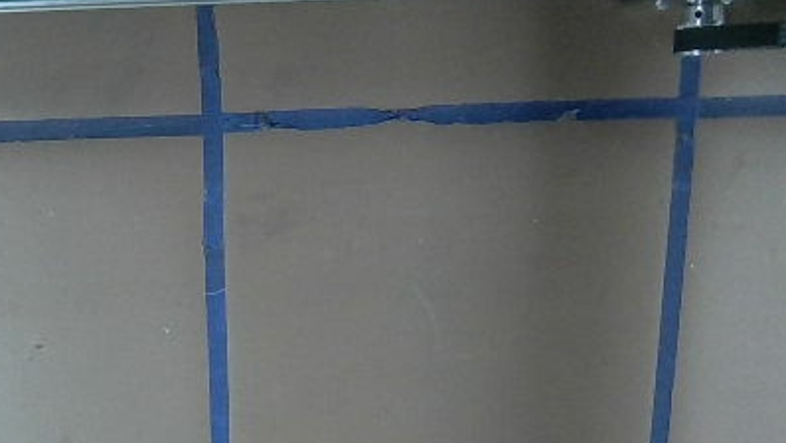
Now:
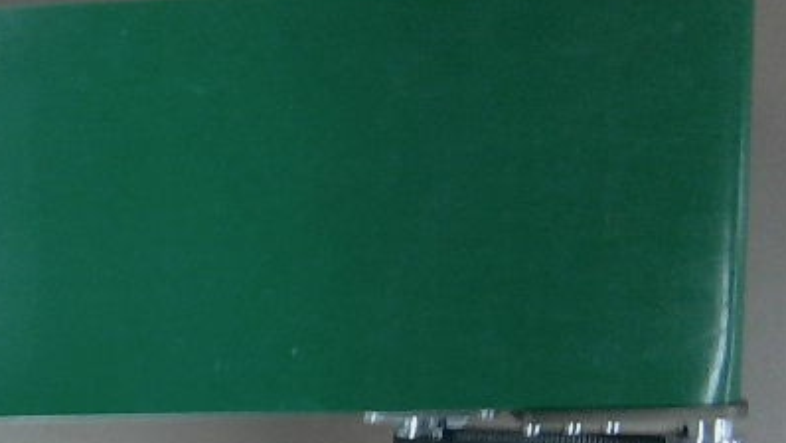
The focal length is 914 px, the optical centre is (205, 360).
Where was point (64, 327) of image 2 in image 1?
out of view
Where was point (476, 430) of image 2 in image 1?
[750, 24]
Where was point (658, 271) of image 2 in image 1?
out of view
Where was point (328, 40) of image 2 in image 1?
out of view
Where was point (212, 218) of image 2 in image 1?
out of view
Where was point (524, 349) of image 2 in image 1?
out of view
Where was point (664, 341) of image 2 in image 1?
out of view
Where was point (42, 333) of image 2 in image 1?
out of view
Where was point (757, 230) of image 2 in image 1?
out of view
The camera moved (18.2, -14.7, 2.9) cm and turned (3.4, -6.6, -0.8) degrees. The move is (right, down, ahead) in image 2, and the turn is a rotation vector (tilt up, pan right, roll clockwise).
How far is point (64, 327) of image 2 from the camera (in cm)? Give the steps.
In image 1: out of view, so can't triangulate
Depth ~ 32.4 cm
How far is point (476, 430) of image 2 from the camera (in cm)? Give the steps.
In image 1: (750, 24)
Lens distortion: small
With the camera's turn undone = (750, 24) rotated by (-3.4, 6.6, 0.8) degrees = (895, 69)
Shift in x = 895 - 476 = 419 px
Pixels from centre = 895 - 205 = 690 px
Depth = (focal length * move right - pixels from centre * move ahead) / shift = (914 * 18.2 - 690 * 2.9) / 419 = (16634.8 - 2001) / 419 = 14633.8 / 419 = 34.9 cm
